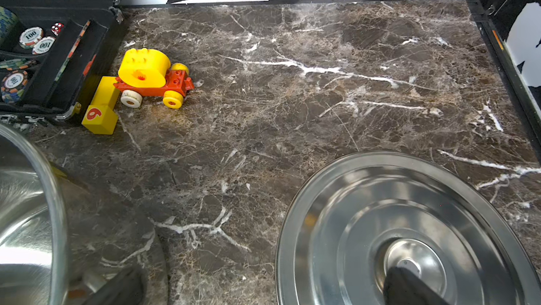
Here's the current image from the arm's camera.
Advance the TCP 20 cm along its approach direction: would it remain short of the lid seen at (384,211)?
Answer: No.
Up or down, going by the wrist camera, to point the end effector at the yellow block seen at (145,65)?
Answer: Shift up.
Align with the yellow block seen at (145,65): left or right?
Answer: Left, as far as I can tell.
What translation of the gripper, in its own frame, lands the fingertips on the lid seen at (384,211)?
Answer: The gripper should go 13.5 cm right, 10.7 cm down and 15.1 cm forward.
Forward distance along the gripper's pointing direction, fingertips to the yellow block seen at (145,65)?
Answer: Around 26.9 cm forward.
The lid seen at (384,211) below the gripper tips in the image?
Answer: No.
